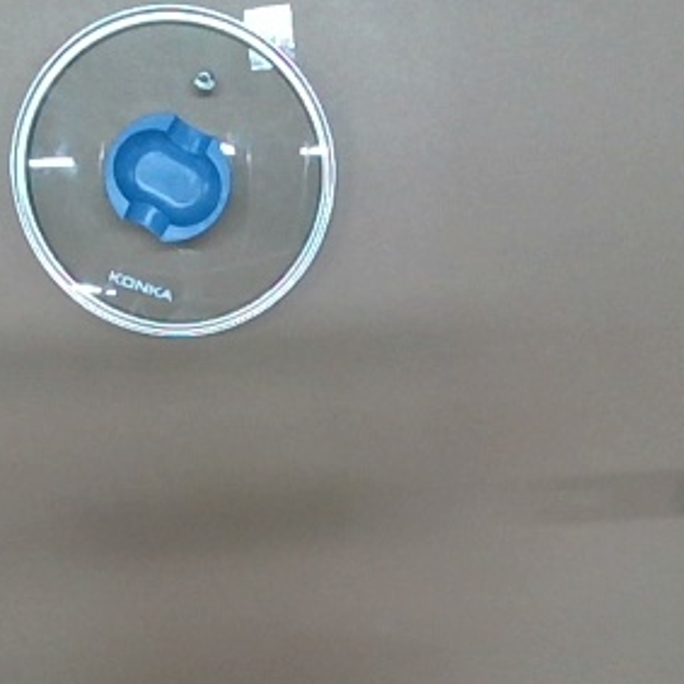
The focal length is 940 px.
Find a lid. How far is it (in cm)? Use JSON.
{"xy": [177, 206], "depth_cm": 45.3}
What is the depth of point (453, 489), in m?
0.555
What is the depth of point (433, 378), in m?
0.536
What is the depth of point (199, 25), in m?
0.476
